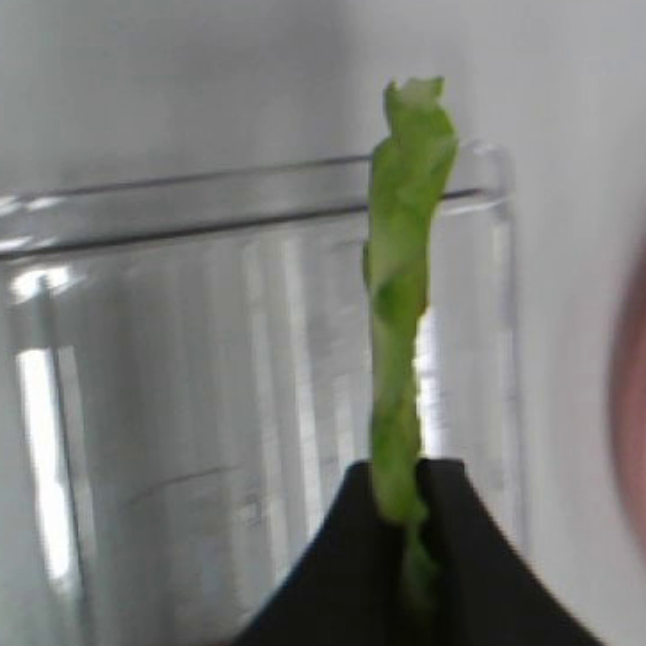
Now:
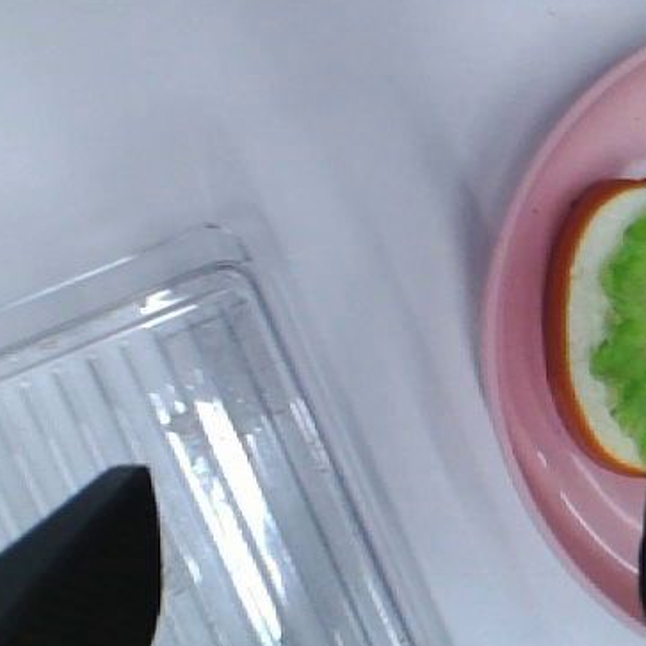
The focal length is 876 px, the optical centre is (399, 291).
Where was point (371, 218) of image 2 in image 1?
[559, 179]
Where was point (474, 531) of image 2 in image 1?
[562, 514]
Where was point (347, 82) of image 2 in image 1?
[579, 33]
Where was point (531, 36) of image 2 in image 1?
out of view
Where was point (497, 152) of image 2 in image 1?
out of view
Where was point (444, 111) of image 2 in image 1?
out of view
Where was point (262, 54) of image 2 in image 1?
out of view
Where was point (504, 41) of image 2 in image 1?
out of view
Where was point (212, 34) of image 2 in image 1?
out of view
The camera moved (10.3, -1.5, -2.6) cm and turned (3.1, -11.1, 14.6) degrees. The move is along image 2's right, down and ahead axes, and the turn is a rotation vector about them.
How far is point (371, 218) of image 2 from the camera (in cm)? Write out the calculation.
Match in image 1: (559, 179)
Lens distortion: small
Corrected for the turn = (559, 179) rotated by (-3.1, 11.1, -14.6) degrees = (710, 161)
Disparity in x = 710 - 371 = 339 px
Pixels from centre = 710 - 399 = 311 px
Depth = (focal length × move right - pixels from centre × move ahead) / disparity = (876 × 10.3 - 311 × (-2.6)) / 339 = (9022.8 - (-808.6)) / 339 = 9831.4 / 339 = 29.0 cm
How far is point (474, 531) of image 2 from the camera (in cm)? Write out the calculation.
Match in image 1: (562, 514)
Lens distortion: small
Corrected for the turn = (562, 514) rotated by (-3.1, 11.1, -14.6) degrees = (812, 506)
Disparity in x = 812 - 474 = 338 px
Pixels from centre = 812 - 399 = 413 px
Depth = (focal length × move right - pixels from centre × move ahead) / disparity = (876 × 10.3 - 413 × (-2.6)) / 338 = (9022.8 - (-1073.8)) / 338 = 10096.6 / 338 = 29.9 cm
